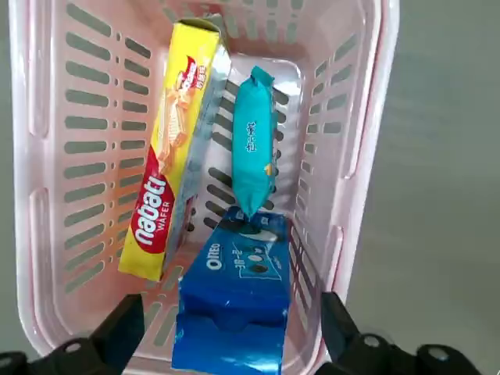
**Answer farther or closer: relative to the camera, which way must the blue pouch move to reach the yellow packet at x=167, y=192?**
farther

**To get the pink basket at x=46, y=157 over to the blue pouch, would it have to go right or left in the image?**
right

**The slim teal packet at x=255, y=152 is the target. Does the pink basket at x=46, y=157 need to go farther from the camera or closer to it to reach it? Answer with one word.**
farther

